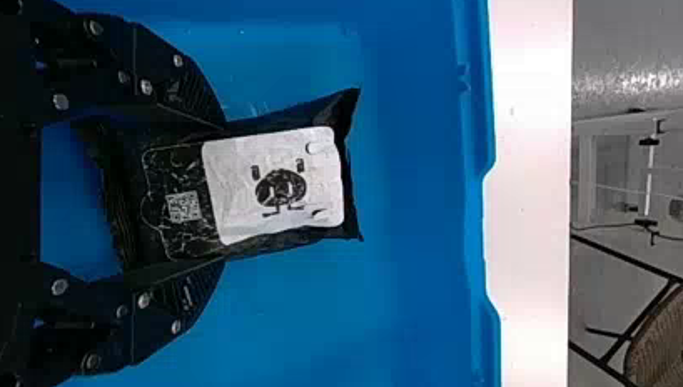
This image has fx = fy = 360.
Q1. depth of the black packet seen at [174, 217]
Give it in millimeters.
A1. 166 mm.

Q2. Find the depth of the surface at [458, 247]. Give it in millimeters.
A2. The depth is 205 mm.

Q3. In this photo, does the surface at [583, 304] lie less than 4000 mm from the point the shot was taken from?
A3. Yes

